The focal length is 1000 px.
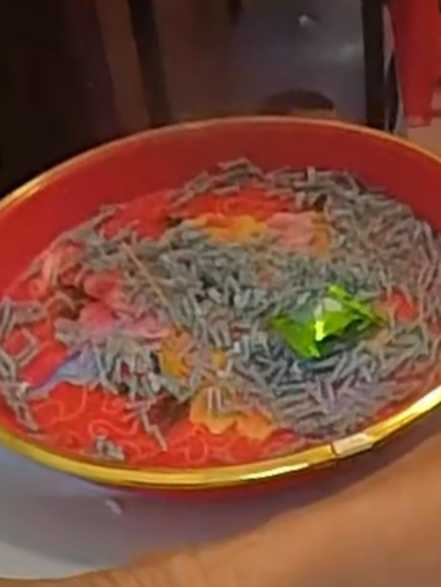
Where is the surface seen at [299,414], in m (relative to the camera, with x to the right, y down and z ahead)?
(0.028, 0.043, 0.353)

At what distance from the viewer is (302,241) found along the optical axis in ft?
1.45

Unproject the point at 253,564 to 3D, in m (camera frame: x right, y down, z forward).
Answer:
(0.008, 0.064, 0.232)

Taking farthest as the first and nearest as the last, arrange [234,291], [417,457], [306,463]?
1. [234,291]
2. [306,463]
3. [417,457]

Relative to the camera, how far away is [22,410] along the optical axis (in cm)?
37.7

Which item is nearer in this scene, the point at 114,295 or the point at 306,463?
the point at 306,463

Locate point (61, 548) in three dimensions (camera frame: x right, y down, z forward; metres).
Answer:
(-0.053, 0.084, 0.328)

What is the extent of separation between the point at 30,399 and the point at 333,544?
17.5 cm

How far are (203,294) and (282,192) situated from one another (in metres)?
0.09

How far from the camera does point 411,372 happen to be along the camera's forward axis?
36.5cm

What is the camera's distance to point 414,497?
0.25 metres

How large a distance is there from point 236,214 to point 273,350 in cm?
11.4

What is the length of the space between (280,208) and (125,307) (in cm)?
9.3

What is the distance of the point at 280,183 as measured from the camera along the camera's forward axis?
482 mm

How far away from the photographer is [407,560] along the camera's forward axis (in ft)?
0.81

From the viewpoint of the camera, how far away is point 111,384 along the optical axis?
38.3cm

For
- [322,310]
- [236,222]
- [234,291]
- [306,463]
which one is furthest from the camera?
[236,222]

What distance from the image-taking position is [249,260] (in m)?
0.43

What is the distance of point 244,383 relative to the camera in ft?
1.22

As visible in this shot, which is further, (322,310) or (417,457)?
(322,310)

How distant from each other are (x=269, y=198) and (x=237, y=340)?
0.11 metres

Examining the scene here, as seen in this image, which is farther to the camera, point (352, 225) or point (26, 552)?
point (352, 225)

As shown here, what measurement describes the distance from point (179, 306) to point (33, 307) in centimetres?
6.4
